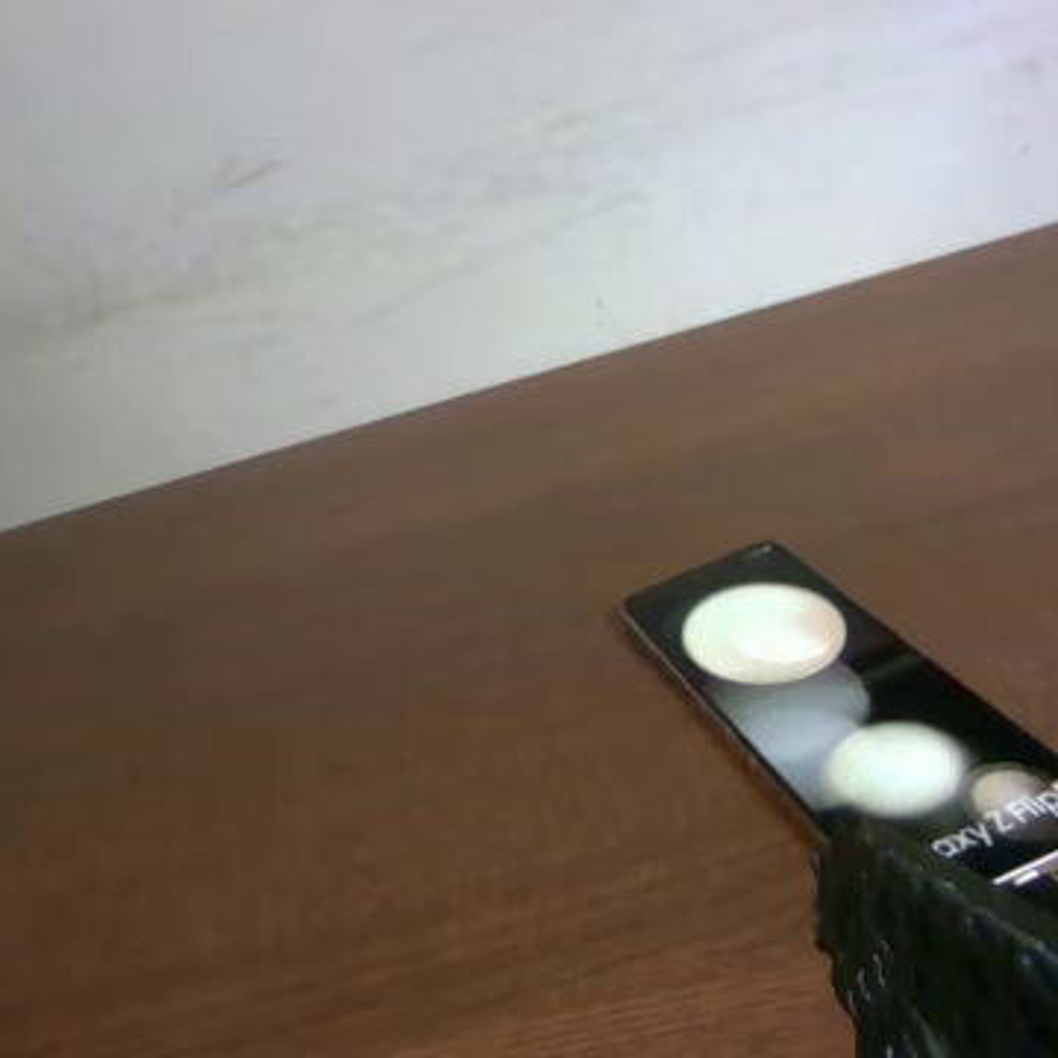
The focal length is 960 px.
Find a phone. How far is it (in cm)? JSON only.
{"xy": [874, 739], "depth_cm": 29.7}
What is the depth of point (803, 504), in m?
0.419
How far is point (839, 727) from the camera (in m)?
0.306
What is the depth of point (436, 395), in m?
0.626
